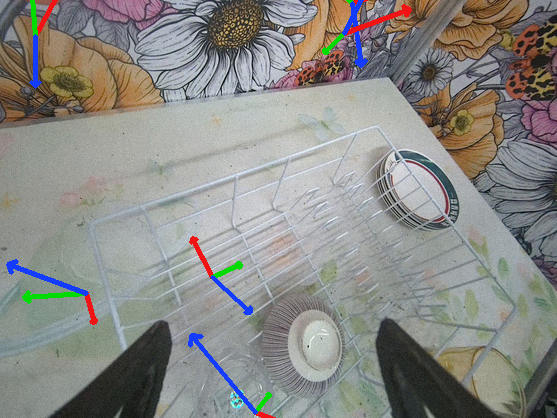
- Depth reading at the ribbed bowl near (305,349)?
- The ribbed bowl near (305,349) sits about 27.1 cm away.
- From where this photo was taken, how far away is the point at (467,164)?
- 67.9 cm from the camera.
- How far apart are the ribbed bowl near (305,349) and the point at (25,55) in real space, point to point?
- Best guess: 51.6 cm.
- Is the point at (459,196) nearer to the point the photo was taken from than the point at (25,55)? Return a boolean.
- False
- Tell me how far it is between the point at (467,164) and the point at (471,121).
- Roughly 11.2 cm in a straight line.
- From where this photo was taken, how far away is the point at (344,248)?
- Depth: 43.3 cm.
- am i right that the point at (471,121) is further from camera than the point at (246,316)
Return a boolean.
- True
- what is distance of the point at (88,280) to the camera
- Depth: 30.3 cm.
